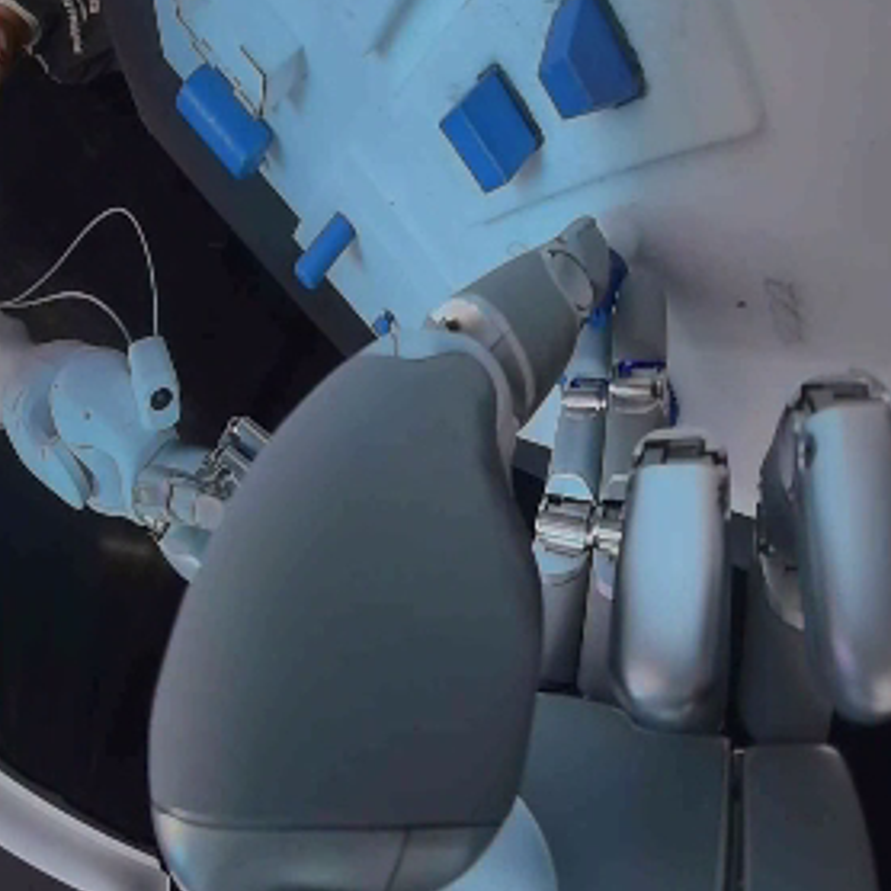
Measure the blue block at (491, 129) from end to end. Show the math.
Physical size ≈ 2.1 cm
Opposite edges: (468, 95), (518, 169)
Size in the image = sqrt((518 - 468)^2 + (169 - 95)^2) = 89 px
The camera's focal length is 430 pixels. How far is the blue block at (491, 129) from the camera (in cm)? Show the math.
Distance = focal length * physical size / size in the image = 430 * 2.1 / 89 = 10.1 cm
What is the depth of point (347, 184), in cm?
20.9
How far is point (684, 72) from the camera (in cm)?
7.4
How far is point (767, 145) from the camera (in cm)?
7.8
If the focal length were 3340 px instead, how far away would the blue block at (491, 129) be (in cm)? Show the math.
Distance = focal length * physical size / size in the image = 3340 * 2.1 / 89 = 78.8 cm
